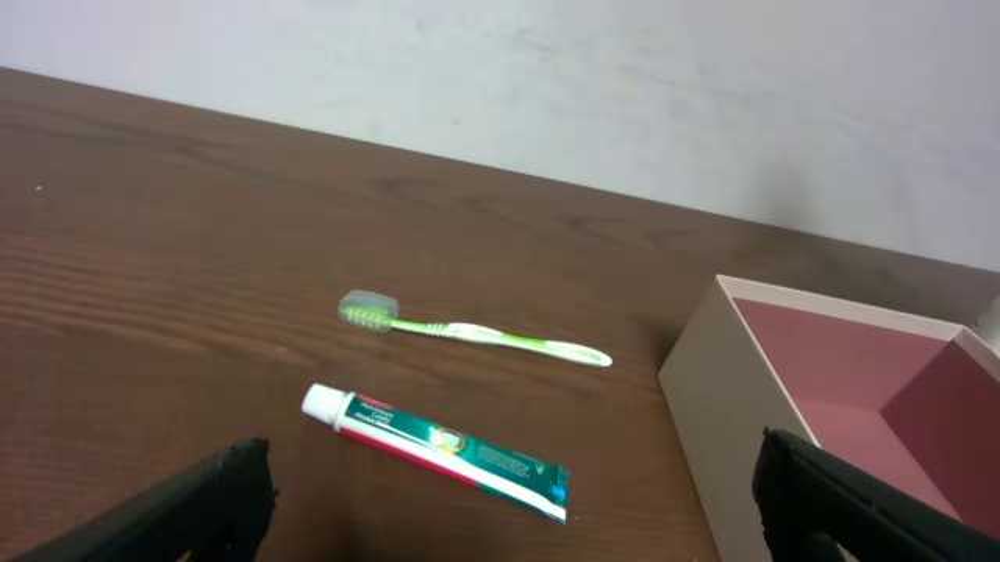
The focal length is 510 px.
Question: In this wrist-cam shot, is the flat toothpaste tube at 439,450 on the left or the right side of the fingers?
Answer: Left

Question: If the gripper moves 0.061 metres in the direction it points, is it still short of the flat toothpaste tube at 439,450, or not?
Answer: Yep

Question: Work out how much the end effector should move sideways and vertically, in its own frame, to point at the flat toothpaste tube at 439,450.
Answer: Left: 0.032 metres, down: 0.117 metres

